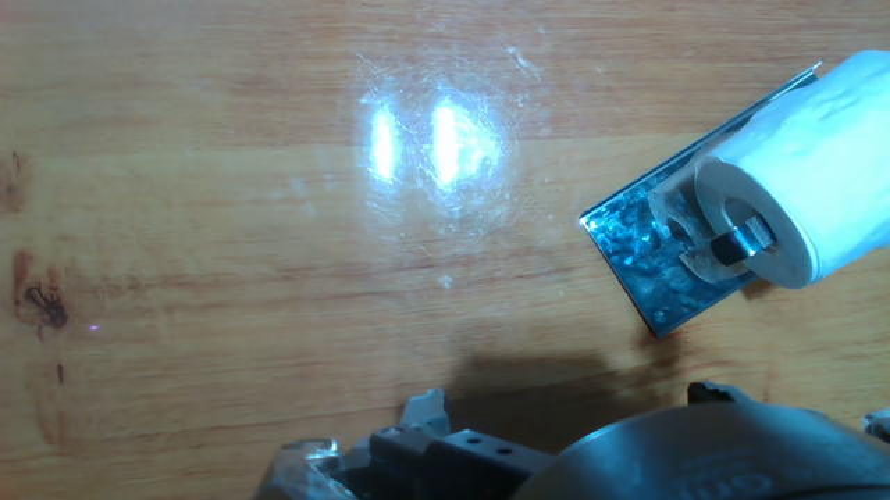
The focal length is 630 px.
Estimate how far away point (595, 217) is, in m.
0.420
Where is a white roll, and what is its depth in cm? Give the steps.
Location: (798, 171)
Edge pixels: (777, 100), (864, 252)
Size in pixels = sqrt((864 - 777)^2 + (252 - 100)^2) = 175 px
Real size ≈ 9.3 cm
Distance = focal length * real size / size in pixels = 630 * 9.3 / 175 = 33.5 cm
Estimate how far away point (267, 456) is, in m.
0.429
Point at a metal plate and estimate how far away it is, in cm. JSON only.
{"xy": [672, 296], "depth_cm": 41.8}
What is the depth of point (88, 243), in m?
0.427
